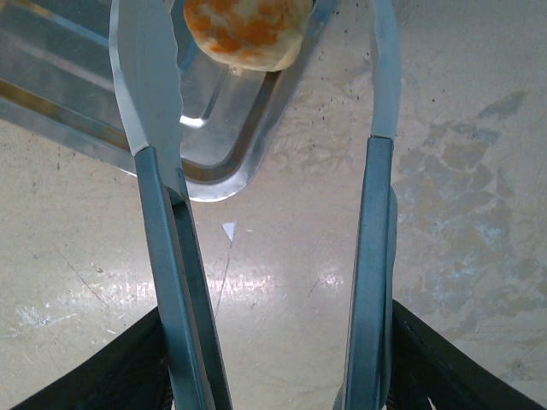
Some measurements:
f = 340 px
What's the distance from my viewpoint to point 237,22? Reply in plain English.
The range from the camera to point 237,22 is 15.5 cm.
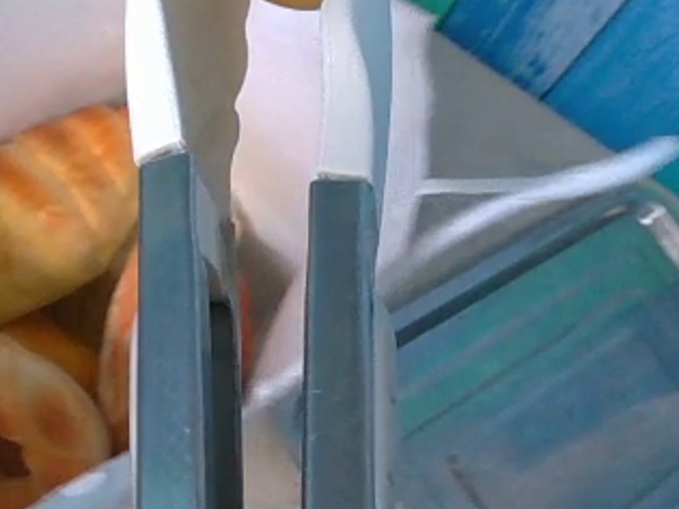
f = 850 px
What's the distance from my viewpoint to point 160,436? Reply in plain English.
The range from the camera to point 160,436 is 8.1 cm.
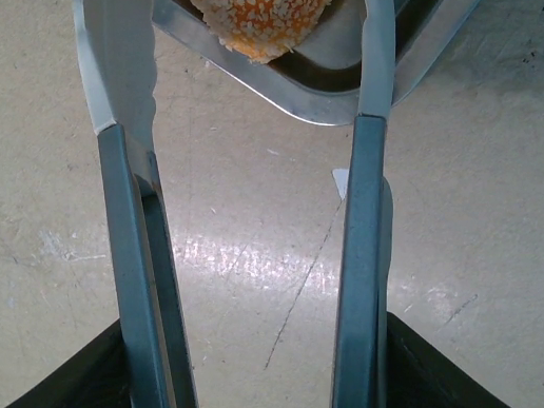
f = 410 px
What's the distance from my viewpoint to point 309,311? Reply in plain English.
The range from the camera to point 309,311 is 20.1 cm.
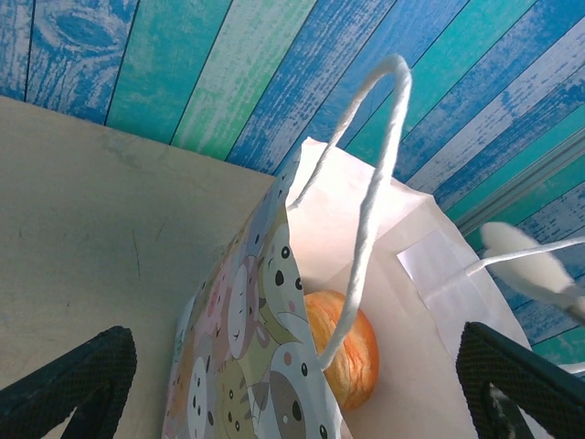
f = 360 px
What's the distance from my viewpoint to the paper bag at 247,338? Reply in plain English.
The range from the camera to the paper bag at 247,338 is 17.3 cm.
